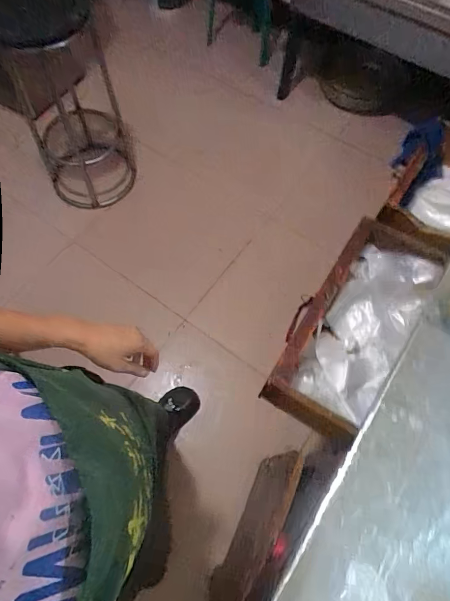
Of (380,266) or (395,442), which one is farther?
(380,266)

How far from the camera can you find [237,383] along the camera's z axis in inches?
55.28

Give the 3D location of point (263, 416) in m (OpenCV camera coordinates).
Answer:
(0.131, 0.394, 1.350)

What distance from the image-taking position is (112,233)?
5.921 ft

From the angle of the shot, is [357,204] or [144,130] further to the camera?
[144,130]

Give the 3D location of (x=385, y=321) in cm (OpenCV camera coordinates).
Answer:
(32.1, 4.2, 79.6)

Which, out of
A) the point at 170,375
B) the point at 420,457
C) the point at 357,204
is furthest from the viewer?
the point at 170,375

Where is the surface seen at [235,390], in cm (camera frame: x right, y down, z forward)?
(3.5, 31.6, 139.6)

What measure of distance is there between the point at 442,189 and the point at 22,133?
5.251 feet

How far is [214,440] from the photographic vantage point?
52.04 inches

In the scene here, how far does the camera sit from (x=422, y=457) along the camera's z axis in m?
0.56

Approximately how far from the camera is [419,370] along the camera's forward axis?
2.031 feet

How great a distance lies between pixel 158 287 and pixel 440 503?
1.23 meters

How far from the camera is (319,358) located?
72.2 cm

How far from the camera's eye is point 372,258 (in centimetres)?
78.6

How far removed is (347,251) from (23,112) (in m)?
1.51

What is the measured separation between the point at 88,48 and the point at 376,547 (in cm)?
164.8

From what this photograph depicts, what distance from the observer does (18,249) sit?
5.606ft

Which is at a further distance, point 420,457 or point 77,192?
point 77,192

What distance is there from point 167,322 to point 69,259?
21.15 inches

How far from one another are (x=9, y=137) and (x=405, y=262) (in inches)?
65.53

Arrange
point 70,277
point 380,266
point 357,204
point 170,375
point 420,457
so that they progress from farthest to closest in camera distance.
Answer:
point 70,277
point 170,375
point 357,204
point 380,266
point 420,457

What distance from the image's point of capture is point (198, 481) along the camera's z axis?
4.082 ft
